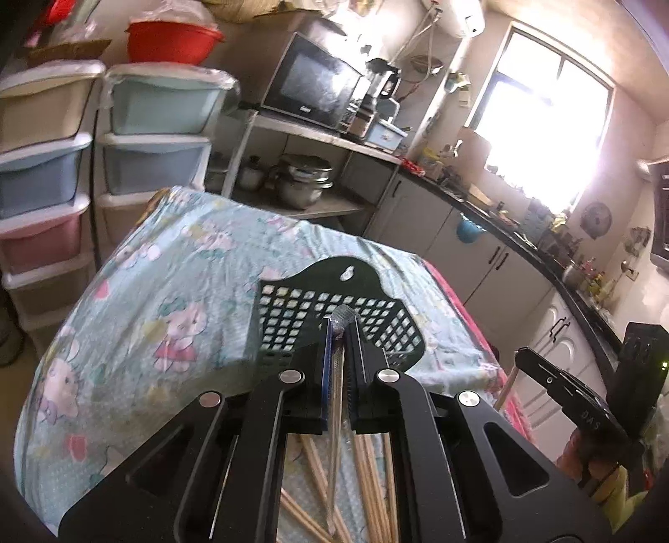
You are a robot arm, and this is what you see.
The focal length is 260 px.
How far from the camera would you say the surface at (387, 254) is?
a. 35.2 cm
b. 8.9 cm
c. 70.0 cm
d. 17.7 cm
c. 70.0 cm
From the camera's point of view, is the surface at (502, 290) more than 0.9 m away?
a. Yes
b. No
a. Yes
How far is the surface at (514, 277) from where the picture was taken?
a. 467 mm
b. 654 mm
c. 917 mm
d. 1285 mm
d. 1285 mm
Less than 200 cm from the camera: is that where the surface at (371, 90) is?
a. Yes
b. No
a. Yes
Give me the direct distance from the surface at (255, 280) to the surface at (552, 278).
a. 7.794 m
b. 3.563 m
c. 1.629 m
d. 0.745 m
c. 1.629 m
